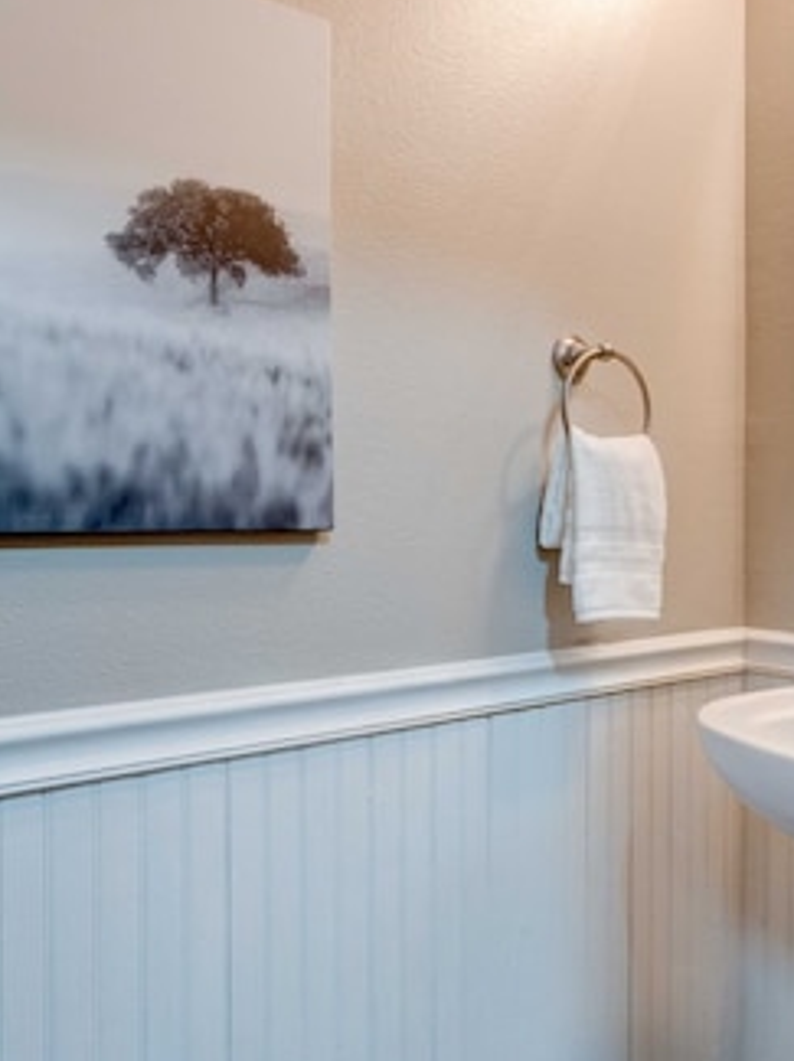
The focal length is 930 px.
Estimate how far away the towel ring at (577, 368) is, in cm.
134.5
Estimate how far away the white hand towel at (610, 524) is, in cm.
130.5
